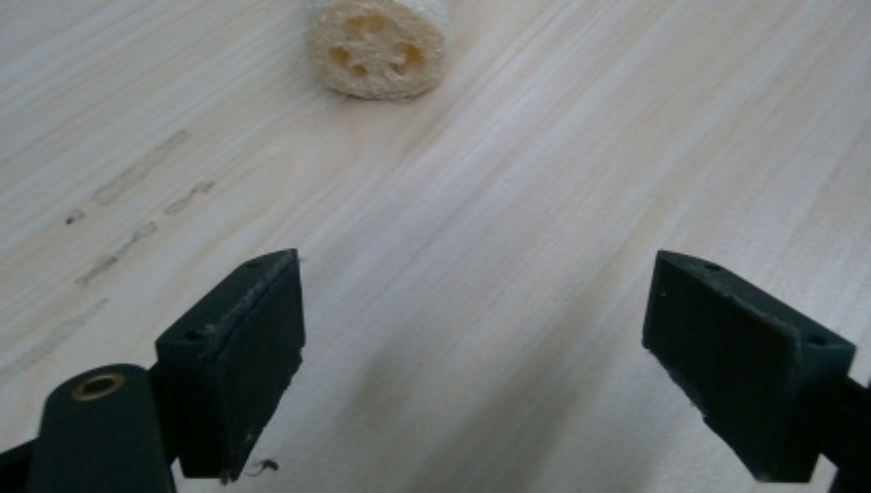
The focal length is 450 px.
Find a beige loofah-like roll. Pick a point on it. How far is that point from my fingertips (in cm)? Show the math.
Where the fingertips would meet: pixel (473, 276), depth: about 11.4 cm
Beige loofah-like roll: pixel (376, 38), depth: about 14.0 cm
Forward = object depth - fingertip depth = 14.0 - 11.4 = 2.6 cm
Right of the fingertips: about -2.8 cm
Down from the fingertips: about -7.3 cm
Total distance = sqrt(forward^2 + right^2 + down^2) = sqrt(2.6^2 + (-2.8)^2 + (-7.3)^2) = 8.2 cm
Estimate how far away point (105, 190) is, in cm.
15.8
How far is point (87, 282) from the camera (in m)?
0.144
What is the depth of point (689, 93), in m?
0.164
